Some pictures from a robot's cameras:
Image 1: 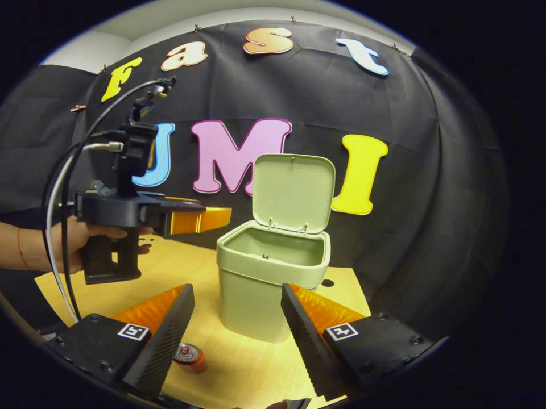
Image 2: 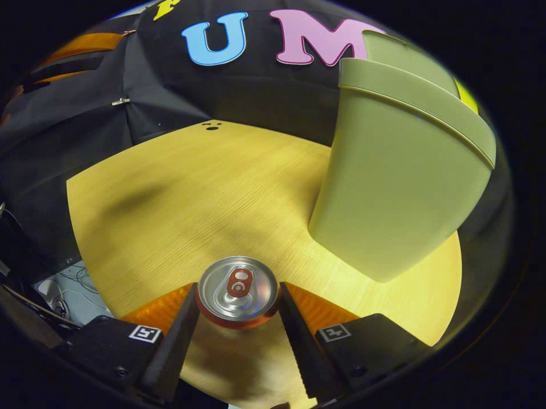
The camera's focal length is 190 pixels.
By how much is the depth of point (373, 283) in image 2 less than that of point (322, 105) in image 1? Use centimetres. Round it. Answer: 28
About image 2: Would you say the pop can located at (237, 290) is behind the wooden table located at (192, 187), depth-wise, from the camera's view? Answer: No
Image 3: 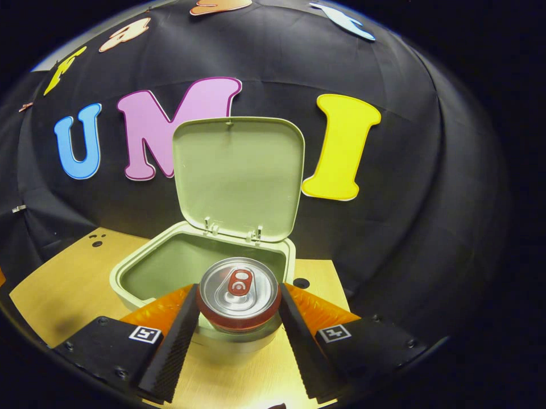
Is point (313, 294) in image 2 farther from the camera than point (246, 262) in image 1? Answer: No
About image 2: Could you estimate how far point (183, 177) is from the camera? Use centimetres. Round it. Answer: 36
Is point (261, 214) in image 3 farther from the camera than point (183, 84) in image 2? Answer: No
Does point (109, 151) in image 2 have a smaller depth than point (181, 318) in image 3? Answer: No
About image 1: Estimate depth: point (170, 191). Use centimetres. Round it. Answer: 66
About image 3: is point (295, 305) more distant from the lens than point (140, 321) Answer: Yes
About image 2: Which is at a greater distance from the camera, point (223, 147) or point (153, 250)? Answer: point (223, 147)
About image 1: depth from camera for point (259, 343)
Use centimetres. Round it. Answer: 32
